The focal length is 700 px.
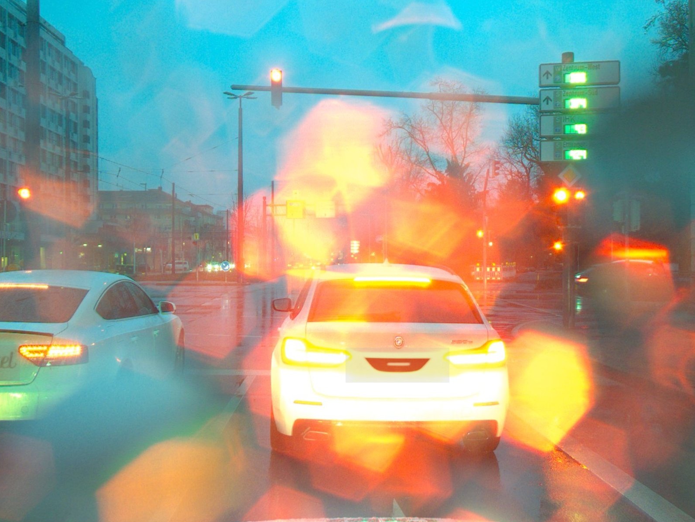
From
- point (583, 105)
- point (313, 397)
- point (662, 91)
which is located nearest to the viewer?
point (313, 397)

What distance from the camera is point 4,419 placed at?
16.0ft

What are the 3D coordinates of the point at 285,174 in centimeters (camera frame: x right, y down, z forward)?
(-601, -810, 6889)

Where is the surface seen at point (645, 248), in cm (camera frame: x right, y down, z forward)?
(677, -27, 1606)

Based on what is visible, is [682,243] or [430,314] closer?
[430,314]

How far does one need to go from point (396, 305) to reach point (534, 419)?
1.18 metres

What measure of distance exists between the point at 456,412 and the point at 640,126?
1318 cm

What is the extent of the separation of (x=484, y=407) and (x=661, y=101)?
13197 mm

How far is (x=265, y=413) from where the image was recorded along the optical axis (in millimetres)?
4846

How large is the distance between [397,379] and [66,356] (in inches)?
94.7

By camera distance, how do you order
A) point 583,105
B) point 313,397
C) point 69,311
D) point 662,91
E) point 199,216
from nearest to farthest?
point 313,397 < point 69,311 < point 662,91 < point 583,105 < point 199,216

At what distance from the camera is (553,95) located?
53.6 feet

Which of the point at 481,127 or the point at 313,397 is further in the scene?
the point at 481,127

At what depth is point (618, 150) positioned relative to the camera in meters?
16.1

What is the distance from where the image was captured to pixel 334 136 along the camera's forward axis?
225 feet

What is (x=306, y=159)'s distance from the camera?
68.8 m

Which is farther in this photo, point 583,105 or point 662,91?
point 583,105

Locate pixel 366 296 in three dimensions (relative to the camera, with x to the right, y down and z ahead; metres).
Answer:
(0.13, 0.24, 4.93)

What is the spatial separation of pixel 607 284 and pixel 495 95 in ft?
37.9

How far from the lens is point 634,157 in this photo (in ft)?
52.7

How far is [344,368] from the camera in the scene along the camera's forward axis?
4.86m

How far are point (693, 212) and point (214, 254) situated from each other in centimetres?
3292

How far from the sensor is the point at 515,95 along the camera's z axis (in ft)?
53.9
